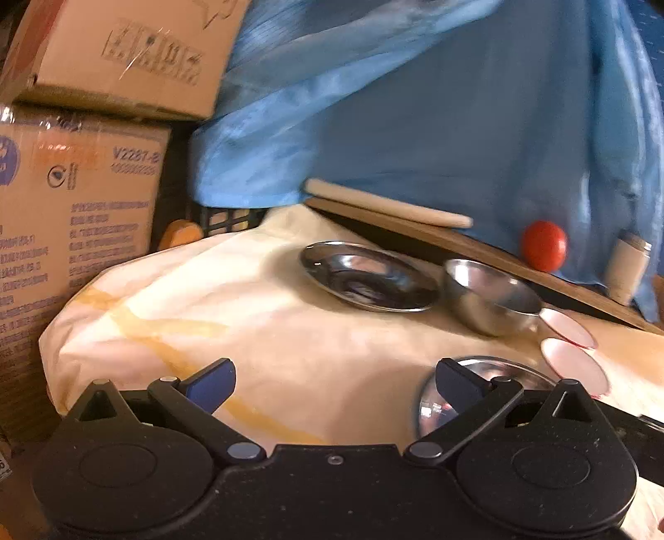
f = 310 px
depth margin point (324, 227) over point (96, 280) (inches):
9.8
lens-to-point (285, 51) distance (inches):
8.1
which nearer point (517, 53) or point (385, 430):
point (385, 430)
lens-to-point (137, 342) distance (inches):
6.2
spatial distance point (173, 67) to point (324, 227) (inches):
11.4
depth at point (173, 67) (inches):
6.4
